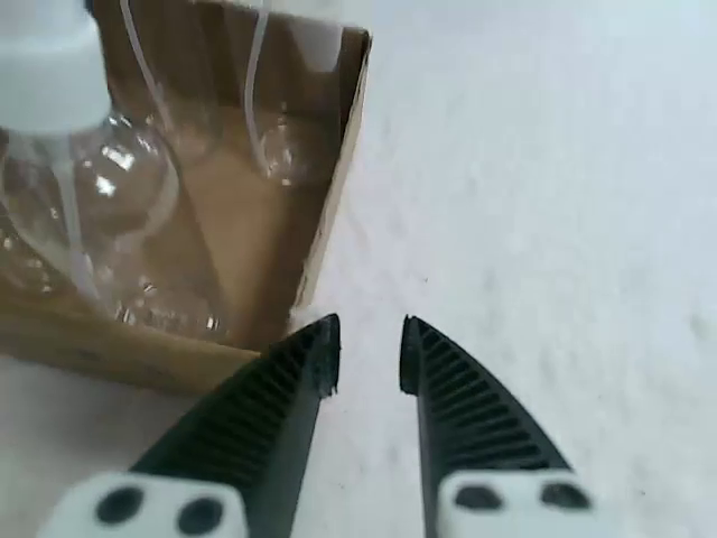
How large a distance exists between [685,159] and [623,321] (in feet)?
0.46

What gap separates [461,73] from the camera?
0.34 metres

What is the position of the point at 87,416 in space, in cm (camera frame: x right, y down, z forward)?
(-10.3, 5.4, 18.7)

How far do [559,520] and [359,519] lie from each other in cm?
12.4

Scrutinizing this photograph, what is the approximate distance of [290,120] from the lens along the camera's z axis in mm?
271

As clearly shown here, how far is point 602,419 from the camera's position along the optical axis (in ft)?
0.69

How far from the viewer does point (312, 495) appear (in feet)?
0.60

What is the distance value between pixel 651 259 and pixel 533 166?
0.261ft

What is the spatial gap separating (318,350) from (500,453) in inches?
2.14

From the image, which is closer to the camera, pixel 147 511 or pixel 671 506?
pixel 147 511

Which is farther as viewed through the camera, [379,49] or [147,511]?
[379,49]

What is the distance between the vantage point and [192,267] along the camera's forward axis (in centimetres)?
22.6

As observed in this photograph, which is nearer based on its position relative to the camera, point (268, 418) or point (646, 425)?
point (268, 418)

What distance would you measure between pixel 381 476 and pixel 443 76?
25.2 centimetres

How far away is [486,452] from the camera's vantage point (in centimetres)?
8.9

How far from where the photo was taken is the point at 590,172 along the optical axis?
29.5cm

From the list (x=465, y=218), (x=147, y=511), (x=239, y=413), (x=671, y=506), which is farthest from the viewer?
(x=465, y=218)

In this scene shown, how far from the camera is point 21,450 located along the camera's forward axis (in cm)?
17.7

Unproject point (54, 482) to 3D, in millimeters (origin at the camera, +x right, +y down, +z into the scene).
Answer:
(-107, 73, 173)

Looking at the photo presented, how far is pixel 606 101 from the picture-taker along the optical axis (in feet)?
1.10

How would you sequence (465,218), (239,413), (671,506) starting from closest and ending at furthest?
(239,413) < (671,506) < (465,218)

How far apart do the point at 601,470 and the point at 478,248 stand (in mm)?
110

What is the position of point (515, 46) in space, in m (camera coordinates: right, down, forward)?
(0.105, -0.157, 0.358)
